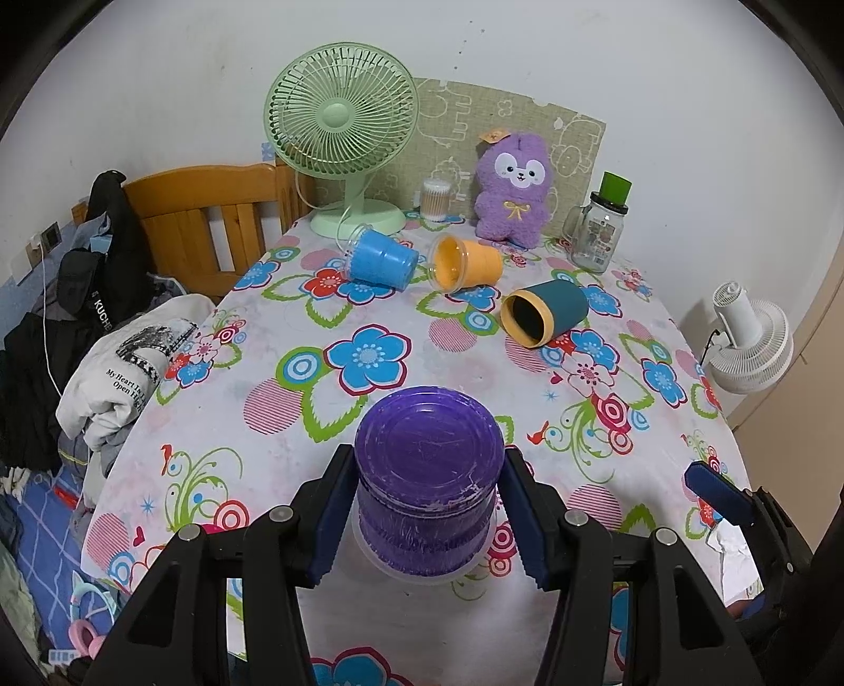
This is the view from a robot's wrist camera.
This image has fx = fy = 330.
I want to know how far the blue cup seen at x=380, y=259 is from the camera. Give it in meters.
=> 0.367
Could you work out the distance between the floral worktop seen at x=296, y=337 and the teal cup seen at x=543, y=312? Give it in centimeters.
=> 26.2
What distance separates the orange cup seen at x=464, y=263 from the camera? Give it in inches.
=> 14.3
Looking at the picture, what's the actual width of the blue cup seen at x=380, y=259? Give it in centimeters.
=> 8.0
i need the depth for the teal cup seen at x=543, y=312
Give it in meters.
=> 0.316
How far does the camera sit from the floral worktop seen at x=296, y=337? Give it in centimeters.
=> 32.8
